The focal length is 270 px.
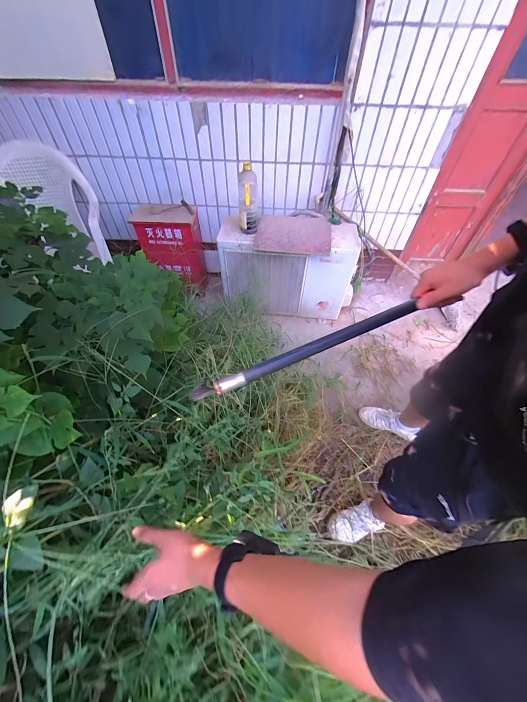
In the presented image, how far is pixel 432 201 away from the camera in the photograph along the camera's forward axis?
1.664 metres

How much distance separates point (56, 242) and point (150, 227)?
78.4 cm

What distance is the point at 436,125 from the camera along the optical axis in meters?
1.306

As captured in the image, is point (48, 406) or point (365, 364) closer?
point (48, 406)

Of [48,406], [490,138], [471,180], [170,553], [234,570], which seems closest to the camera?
[234,570]

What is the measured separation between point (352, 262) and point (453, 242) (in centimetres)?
94.4

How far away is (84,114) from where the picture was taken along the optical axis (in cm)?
149.3

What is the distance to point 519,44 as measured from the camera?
3.833ft

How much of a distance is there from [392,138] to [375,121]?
130mm

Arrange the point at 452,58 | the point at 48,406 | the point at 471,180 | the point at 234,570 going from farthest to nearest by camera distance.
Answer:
the point at 471,180
the point at 452,58
the point at 48,406
the point at 234,570

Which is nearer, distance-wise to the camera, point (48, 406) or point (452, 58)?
point (48, 406)

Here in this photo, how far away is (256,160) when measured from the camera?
56.50 inches

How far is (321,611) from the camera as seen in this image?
249 mm

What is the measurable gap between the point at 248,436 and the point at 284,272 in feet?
3.174

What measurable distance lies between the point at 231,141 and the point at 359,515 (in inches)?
73.36

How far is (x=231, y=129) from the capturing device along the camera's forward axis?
1349mm

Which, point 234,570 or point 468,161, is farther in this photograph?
point 468,161

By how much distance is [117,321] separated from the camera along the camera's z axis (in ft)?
2.284

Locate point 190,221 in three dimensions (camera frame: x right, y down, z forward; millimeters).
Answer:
(-426, -753, 1547)

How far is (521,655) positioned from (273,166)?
1780 millimetres

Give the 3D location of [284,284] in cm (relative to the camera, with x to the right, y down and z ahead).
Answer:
(12.3, -39.8, 158.3)

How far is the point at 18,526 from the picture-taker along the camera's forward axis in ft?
1.270

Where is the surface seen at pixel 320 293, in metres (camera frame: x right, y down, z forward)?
(0.356, -0.361, 1.662)
